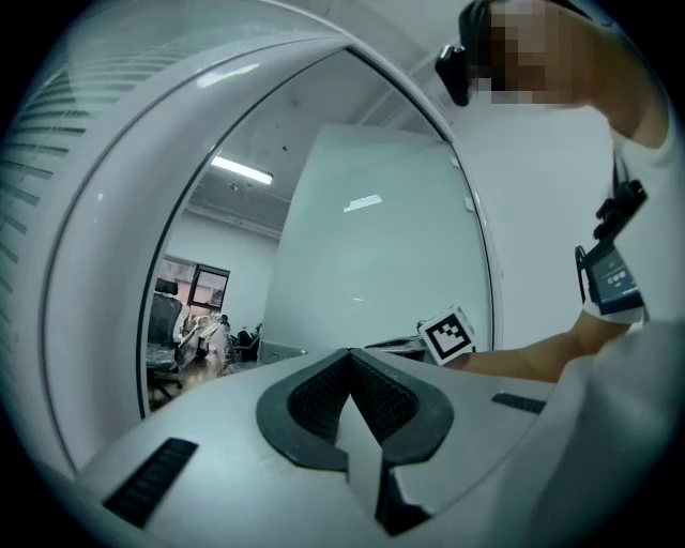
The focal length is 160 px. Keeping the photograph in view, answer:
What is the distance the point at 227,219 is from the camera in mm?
3527

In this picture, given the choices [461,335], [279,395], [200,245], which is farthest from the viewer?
[200,245]

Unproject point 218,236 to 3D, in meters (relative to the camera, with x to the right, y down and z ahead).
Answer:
(-3.236, -0.934, 3.524)

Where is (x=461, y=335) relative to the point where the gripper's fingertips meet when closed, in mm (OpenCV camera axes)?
(167, 41, 89)

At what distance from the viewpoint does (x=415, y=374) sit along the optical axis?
0.077 metres

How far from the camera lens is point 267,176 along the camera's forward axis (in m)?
2.162

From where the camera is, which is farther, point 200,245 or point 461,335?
point 200,245

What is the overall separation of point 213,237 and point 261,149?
2.552 meters

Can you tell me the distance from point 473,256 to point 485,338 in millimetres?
358

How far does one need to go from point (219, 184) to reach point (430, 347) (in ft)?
13.727

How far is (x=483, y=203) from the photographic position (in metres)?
0.719

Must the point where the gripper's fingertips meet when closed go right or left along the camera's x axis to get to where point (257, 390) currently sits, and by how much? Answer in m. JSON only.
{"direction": "left", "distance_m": 0.049}

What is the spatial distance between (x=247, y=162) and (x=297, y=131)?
46.41 inches

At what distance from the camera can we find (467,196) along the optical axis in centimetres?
70.4

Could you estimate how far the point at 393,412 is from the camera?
0.068 meters

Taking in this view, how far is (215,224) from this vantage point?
348.3cm

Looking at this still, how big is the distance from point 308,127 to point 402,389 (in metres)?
3.008

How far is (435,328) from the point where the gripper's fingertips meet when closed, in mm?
173

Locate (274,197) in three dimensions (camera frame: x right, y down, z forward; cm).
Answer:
(-155.6, -167.6, 327.6)

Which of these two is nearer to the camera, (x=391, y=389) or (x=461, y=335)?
(x=391, y=389)

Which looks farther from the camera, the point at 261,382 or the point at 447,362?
the point at 447,362

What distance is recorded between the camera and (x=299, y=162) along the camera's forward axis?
2.594 metres

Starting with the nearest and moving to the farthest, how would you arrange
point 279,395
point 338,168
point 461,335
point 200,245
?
point 279,395 < point 461,335 < point 338,168 < point 200,245

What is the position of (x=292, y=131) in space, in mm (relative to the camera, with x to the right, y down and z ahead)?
(-806, -2226, 2003)

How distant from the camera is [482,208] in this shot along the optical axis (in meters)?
0.700

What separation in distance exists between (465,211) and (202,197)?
4.738 meters

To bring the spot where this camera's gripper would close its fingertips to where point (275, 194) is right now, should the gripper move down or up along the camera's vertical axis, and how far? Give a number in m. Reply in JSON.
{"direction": "up", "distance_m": 1.785}
